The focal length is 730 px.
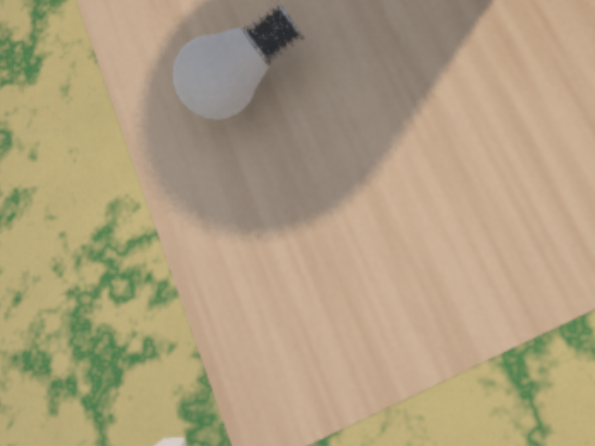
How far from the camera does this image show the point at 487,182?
0.206m

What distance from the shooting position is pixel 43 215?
263 millimetres

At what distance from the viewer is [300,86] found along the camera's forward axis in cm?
23.9

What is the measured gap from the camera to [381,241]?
0.214m

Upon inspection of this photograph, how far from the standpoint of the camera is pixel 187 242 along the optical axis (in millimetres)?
238

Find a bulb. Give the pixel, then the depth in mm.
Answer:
(230, 64), 225 mm

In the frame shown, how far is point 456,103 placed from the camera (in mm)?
217

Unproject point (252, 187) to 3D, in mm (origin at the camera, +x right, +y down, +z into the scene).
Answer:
(-14, -11, 235)

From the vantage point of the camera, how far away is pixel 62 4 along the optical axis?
0.943 ft

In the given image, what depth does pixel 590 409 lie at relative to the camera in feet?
0.586
